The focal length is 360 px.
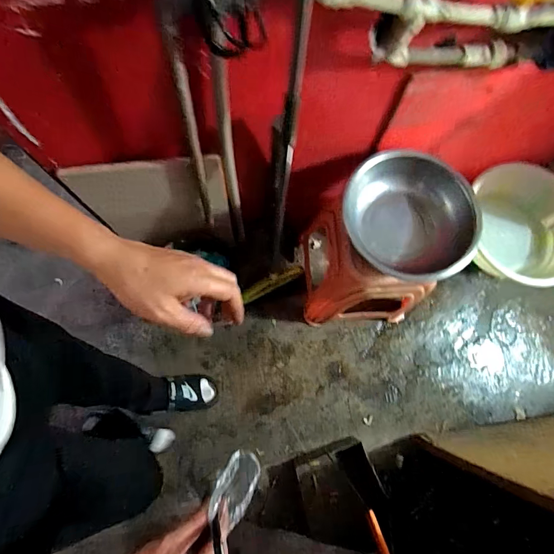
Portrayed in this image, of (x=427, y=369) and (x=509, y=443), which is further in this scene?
(x=427, y=369)

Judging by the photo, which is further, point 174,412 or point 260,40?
point 174,412

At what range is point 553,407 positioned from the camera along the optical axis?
126.5cm

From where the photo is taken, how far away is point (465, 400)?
1.282 m

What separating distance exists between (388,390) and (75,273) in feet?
3.972

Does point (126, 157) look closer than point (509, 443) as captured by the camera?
Yes

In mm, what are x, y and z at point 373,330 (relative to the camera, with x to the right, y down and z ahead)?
(361, 201, 1342)

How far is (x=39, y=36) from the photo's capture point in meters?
0.507

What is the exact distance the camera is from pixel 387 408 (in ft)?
4.149

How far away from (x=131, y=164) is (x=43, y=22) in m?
0.312

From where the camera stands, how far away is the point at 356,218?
2.977 feet

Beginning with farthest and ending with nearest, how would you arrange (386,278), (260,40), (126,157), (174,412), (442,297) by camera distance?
1. (442,297)
2. (174,412)
3. (386,278)
4. (126,157)
5. (260,40)

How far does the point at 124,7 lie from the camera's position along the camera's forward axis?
491 mm

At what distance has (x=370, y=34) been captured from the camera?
62.4 cm

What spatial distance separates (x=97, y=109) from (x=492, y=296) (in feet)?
4.707

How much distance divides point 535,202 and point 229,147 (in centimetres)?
101.9

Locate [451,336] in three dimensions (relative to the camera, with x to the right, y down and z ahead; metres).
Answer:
(0.652, 0.221, 1.341)

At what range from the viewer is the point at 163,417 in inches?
48.11

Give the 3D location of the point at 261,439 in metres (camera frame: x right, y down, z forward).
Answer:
(-0.052, 0.555, 1.224)

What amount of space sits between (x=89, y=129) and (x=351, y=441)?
116.1 centimetres

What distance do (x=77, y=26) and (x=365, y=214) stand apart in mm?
681

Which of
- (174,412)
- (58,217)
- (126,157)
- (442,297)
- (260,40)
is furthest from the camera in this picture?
(442,297)

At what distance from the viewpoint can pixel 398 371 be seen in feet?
4.317
